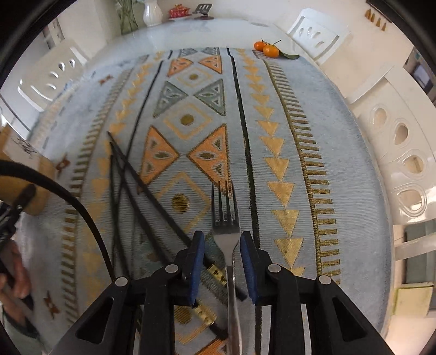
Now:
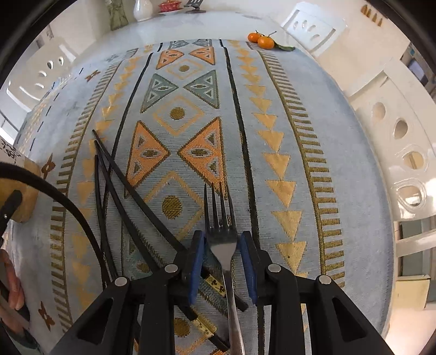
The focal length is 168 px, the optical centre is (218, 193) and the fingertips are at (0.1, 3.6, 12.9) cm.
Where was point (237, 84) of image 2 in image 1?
[242, 93]
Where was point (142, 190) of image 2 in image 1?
[154, 188]
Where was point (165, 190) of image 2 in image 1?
[175, 189]
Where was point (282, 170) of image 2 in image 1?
[282, 172]
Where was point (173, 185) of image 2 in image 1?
[182, 183]
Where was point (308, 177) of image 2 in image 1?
[306, 179]
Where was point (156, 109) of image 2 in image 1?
[167, 115]
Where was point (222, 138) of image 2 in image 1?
[227, 142]
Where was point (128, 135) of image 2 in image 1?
[141, 137]
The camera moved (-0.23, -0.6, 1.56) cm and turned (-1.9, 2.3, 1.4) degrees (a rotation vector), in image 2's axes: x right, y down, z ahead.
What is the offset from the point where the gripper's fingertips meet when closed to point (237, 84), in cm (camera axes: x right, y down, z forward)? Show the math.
Match in image 1: (242, 93)
Lens distortion: too large to triangulate
Estimated depth ≈ 18.2 cm
Right of the camera ≈ 2.3 cm
Down from the camera ≈ -14.0 cm
From the fingertips = (right, down, depth) - fingertips = (2.3, -14.0, 18.2) - (0.1, 3.6, 12.9) = (2.2, -17.6, 5.3) cm
Is that point where the fingertips would close? no
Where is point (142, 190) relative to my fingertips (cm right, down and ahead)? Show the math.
Match in image 1: (154, 188)
Lens distortion: small
Without the rotation = (154, 188) rotated by (1.9, -2.3, -1.4) degrees = (146, 184)
Shift in y = 184 - 190 = -6 px, too small to triangulate
Estimated depth ≈ 13.5 cm
Right of the camera ≈ -6.6 cm
Down from the camera ≈ -0.3 cm
From the fingertips = (right, down, depth) - fingertips = (-6.6, -0.3, 13.5) - (0.1, 3.6, 12.9) = (-6.7, -3.9, 0.6) cm
Is that point where the fingertips would close? no
